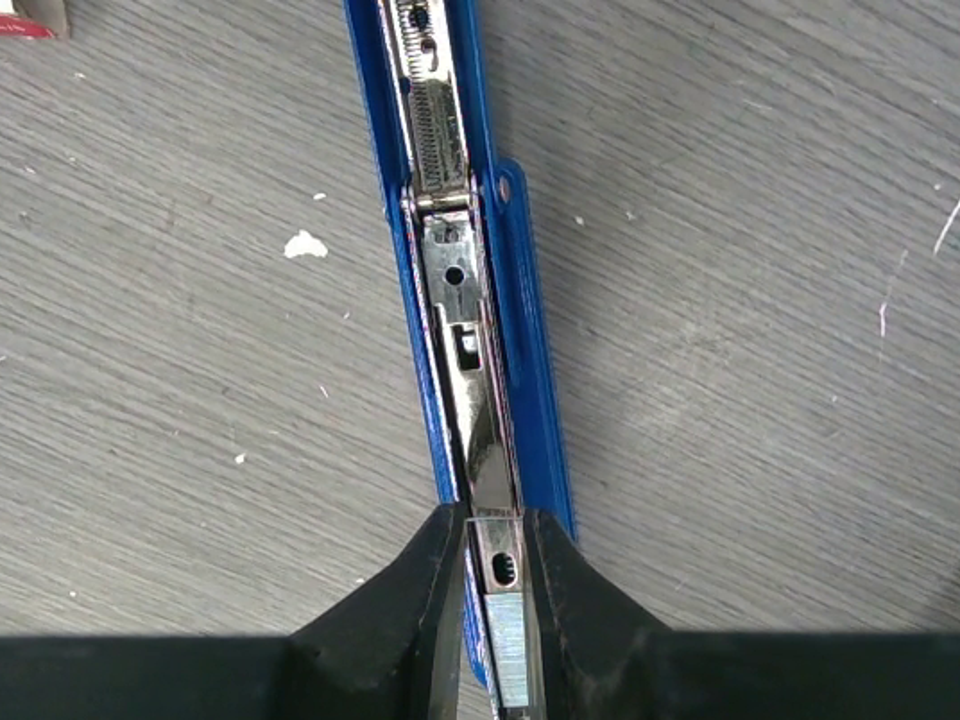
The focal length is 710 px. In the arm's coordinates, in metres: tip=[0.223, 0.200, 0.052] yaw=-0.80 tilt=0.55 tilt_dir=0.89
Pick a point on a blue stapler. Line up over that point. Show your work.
Blue stapler: at (455, 201)
Where the gripper would land: (498, 501)
Offset right in the picture: about -0.008 m
Offset up in the picture: about 0.065 m
Picture right, in the arm's axes = (cos(yaw), sin(yaw)) = (cos(-0.80), sin(-0.80)) = (0.697, -0.717)
Picture up, in the arm's axes = (-sin(yaw), cos(yaw)) = (0.717, 0.697)
Move = offset right * picture right + offset up * picture up = -0.008 * (0.697, -0.717) + 0.065 * (0.717, 0.697) = (0.041, 0.051) m
New position = tip + move = (0.223, 0.200) + (0.041, 0.051) = (0.264, 0.251) m
Distance to move = sqrt(0.041^2 + 0.051^2) = 0.065 m
Lined up before moving (within 0.02 m)? 0.065 >= 0.02, so no
